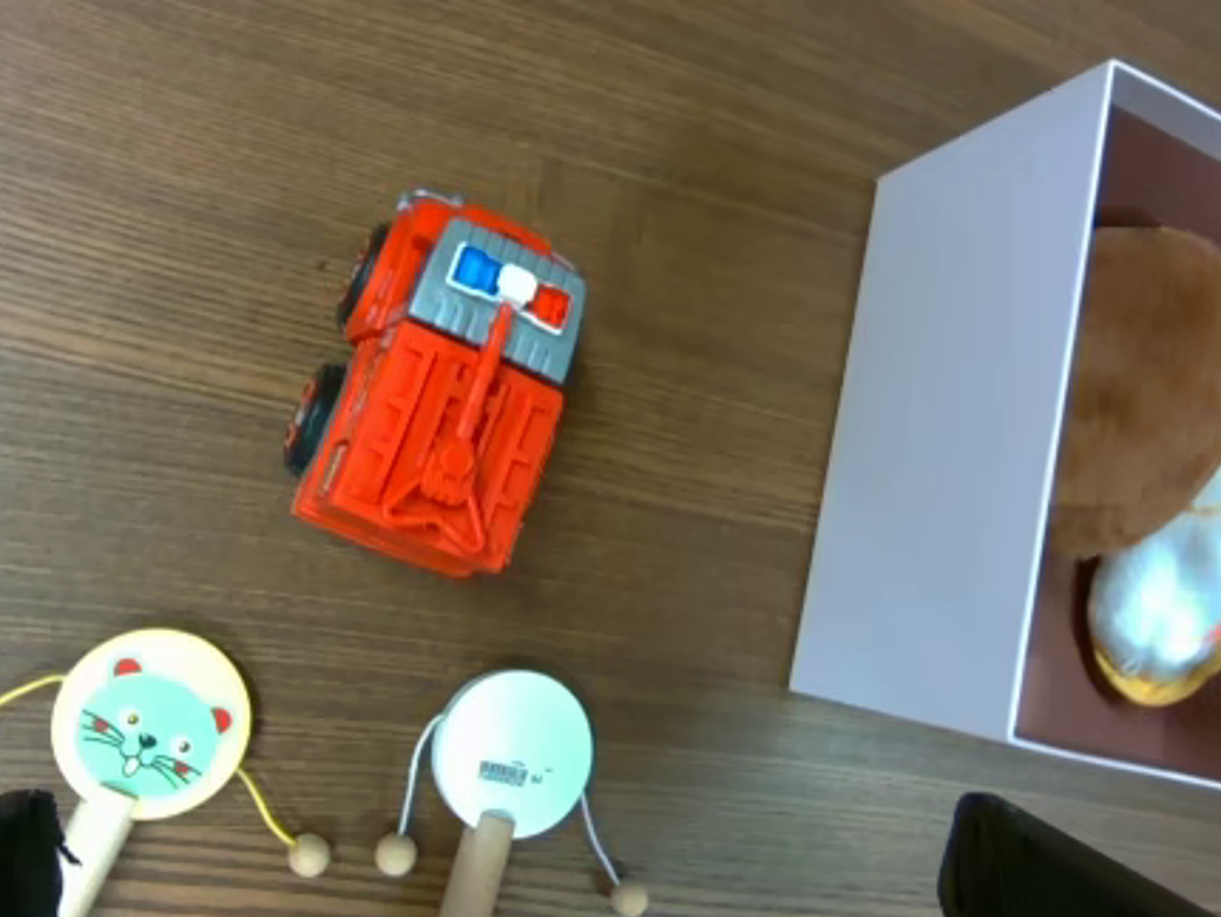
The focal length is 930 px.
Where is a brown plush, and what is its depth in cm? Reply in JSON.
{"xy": [1171, 313], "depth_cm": 27.1}
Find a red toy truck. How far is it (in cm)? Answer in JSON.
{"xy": [421, 438], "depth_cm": 21.0}
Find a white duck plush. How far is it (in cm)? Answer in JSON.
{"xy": [1176, 583], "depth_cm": 32.4}
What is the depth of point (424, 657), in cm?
27.8
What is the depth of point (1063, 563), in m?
0.362
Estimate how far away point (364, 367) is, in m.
0.225
